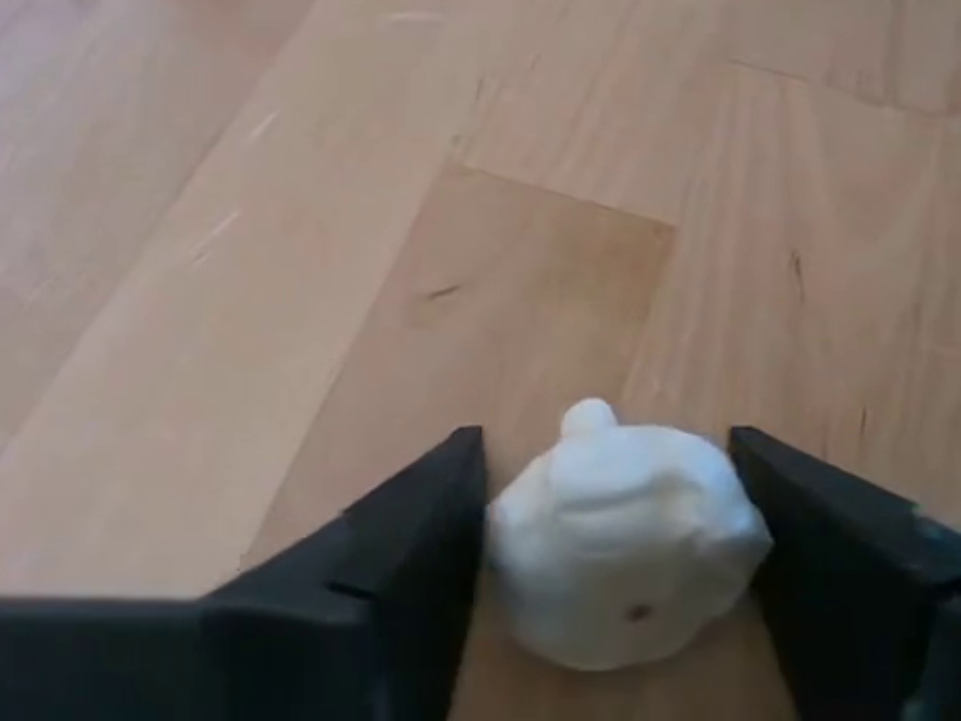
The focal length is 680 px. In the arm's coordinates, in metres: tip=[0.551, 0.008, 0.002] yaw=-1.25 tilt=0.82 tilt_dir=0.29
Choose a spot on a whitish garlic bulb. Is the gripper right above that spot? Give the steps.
Whitish garlic bulb: at (626, 538)
Spot straight below the gripper: (607, 470)
Offset right in the picture ≈ -0.001 m
Offset up in the picture ≈ -0.016 m
Picture right, in the arm's axes = (cos(yaw), sin(yaw)) = (cos(-1.25), sin(-1.25)) = (0.315, -0.949)
Picture up, in the arm's axes = (-sin(yaw), cos(yaw)) = (0.949, 0.315)
Move = offset right · picture right + offset up · picture up = -0.001 · (0.315, -0.949) + (-0.016) · (0.949, 0.315) = (-0.015, -0.004) m
New position = tip + move = (0.551, 0.008) + (-0.015, -0.004) = (0.536, 0.004) m
Length of the move = √((-0.015)² + (-0.004)²) = 0.016 m
Lined up (within 0.02 m)? 0.016 < 0.02, so yes
